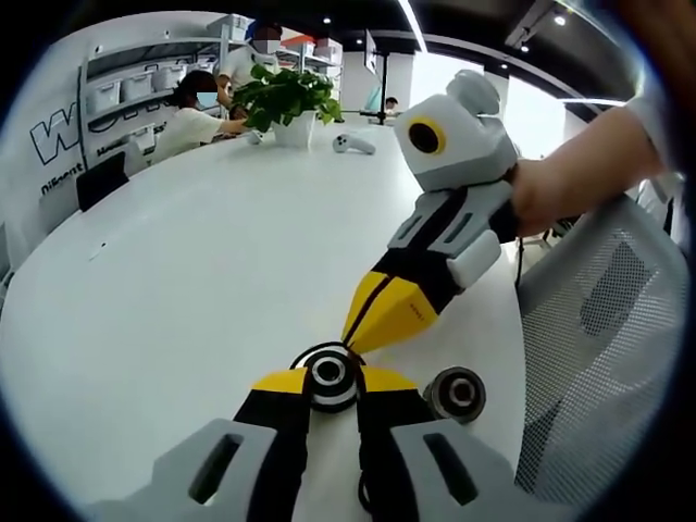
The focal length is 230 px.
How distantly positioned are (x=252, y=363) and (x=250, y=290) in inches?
2.88

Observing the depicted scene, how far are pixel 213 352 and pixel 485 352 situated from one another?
0.216 m

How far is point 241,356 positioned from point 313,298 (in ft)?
0.254

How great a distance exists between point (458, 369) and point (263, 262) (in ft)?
0.652

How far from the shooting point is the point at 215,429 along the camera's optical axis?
0.048m

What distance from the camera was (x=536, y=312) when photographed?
0.192 m

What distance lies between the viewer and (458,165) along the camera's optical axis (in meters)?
0.122

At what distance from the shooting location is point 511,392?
4.89 inches

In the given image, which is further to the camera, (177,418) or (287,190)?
(287,190)

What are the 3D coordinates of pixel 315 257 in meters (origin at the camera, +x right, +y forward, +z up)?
(-0.029, 0.238, 0.007)

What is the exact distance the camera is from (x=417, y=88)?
3.693 metres

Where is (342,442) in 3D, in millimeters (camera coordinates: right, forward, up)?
(-1, 106, -105)

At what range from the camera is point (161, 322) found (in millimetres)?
155

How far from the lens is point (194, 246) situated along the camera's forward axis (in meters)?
0.242

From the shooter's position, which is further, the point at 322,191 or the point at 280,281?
the point at 322,191

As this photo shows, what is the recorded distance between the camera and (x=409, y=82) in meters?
3.664
